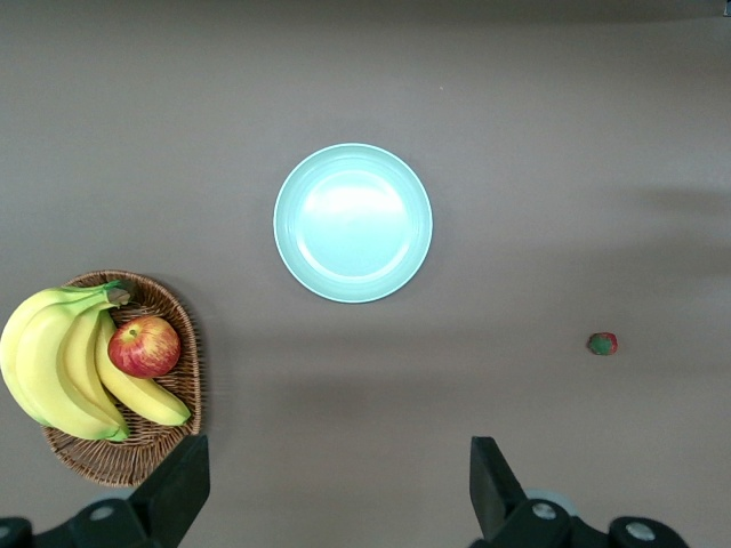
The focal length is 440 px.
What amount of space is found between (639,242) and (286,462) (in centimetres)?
55.9

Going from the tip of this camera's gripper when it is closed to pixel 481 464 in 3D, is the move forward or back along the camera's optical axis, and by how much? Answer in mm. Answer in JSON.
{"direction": "back", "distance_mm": 32}

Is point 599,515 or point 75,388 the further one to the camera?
point 599,515

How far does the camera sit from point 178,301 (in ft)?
1.914

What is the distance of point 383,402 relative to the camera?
1.955 ft

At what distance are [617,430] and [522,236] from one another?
0.981 feet

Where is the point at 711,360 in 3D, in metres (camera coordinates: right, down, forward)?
(0.465, 0.111, 0.597)

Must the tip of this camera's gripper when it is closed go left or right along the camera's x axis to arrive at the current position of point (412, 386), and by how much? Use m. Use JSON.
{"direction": "right", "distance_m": 0.069}

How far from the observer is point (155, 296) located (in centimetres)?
55.9

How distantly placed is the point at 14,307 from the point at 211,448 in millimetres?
321

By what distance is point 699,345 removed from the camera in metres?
0.595

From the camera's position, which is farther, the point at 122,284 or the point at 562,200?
the point at 562,200

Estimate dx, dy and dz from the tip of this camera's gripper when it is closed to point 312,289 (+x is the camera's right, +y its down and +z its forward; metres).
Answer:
(-0.061, -0.049, 0.397)

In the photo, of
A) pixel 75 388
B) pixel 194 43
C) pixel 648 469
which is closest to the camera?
pixel 75 388

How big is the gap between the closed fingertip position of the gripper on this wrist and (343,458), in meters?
0.474

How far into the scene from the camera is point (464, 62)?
565 millimetres

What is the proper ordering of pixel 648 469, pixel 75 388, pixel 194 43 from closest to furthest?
1. pixel 75 388
2. pixel 194 43
3. pixel 648 469

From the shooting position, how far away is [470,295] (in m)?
0.587

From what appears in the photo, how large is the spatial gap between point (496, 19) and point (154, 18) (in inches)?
17.11

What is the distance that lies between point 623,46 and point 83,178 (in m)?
0.718

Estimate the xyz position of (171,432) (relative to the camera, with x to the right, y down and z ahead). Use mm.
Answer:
(-261, 203, 582)

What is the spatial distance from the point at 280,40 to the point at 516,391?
554 millimetres

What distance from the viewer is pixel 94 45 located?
21.98 inches

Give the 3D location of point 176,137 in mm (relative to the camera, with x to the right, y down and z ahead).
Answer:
(-249, -183, 568)

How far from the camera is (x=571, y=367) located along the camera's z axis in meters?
0.595

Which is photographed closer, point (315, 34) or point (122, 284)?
point (122, 284)

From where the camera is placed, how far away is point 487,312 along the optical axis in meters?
0.589
